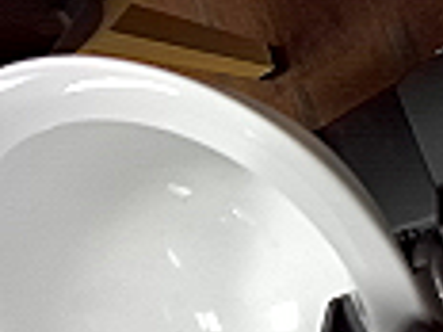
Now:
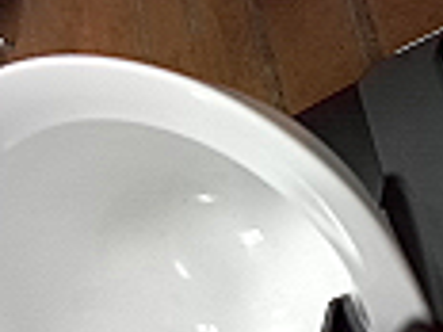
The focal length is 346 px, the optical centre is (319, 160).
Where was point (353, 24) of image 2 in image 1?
[377, 22]
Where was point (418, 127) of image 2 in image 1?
out of view
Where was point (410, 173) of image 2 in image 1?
out of view
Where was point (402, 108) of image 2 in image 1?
out of view
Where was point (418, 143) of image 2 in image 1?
out of view
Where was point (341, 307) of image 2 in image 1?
on the gripper
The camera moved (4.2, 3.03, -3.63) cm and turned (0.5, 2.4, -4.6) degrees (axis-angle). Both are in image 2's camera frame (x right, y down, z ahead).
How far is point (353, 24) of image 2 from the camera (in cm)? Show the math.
Same point in image 1: (377, 22)
Lens distortion: small
Corrected for the turn = (377, 22) rotated by (-0.5, -2.4, 4.6) degrees = (373, 31)
Parallax in x = 373 - 353 = 20 px
Pixels from centre = 373 - 319 = 54 px
Depth = (focal length * move right - pixels from centre * move ahead) / parallax = (346 * 4.2 - 54 * (-3.63)) / 20 = (1453.2 - (-196.02)) / 20 = 1649.22 / 20 = 82.5 cm
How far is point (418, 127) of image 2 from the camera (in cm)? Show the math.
Same point in image 1: out of view, so can't triangulate
Estimated depth: about 50.8 cm
